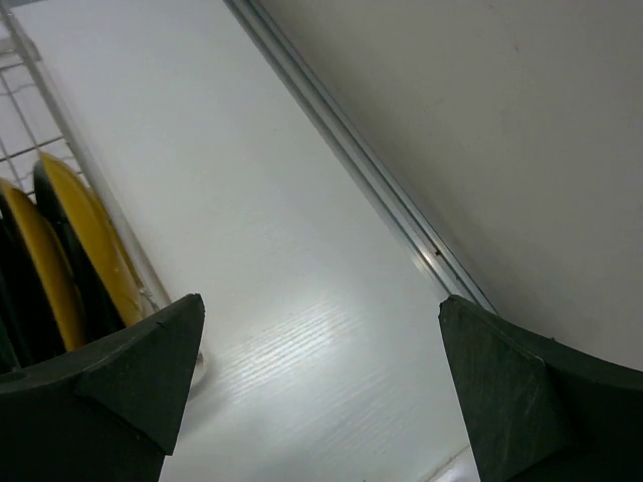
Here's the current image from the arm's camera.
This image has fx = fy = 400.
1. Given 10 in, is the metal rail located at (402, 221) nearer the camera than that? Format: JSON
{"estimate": false}
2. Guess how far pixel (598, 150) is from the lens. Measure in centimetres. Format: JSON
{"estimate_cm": 28.0}
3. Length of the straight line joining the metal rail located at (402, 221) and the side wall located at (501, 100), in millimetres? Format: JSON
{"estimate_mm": 165}
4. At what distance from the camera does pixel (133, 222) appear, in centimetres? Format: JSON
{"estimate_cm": 38.8}
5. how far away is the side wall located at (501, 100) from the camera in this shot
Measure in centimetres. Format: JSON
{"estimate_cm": 32.5}
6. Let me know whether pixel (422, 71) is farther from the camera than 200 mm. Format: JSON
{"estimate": true}
